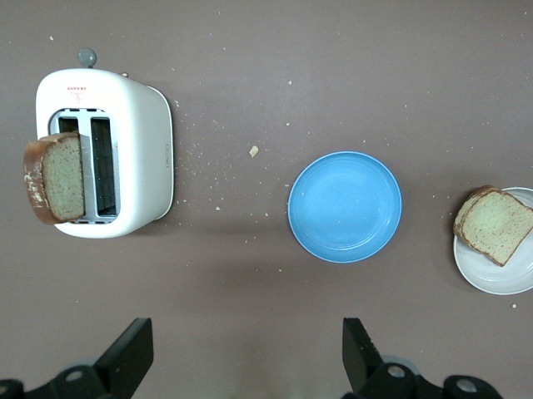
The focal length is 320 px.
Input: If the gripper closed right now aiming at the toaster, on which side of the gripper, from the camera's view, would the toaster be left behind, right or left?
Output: left
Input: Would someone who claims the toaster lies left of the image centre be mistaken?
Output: no
